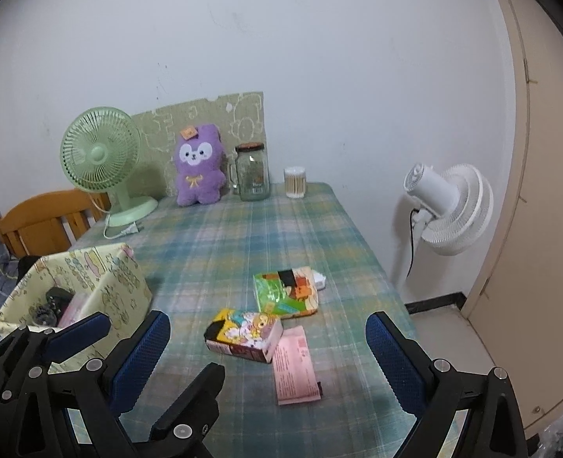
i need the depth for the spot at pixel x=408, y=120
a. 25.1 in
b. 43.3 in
a
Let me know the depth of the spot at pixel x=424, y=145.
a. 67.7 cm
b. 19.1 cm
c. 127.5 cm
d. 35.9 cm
a
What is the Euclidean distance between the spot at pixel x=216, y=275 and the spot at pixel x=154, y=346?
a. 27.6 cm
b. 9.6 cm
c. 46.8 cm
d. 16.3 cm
a
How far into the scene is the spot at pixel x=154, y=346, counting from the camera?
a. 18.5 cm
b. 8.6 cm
b
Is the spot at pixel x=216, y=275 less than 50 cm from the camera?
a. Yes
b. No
a
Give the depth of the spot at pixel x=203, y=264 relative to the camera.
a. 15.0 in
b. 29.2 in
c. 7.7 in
a
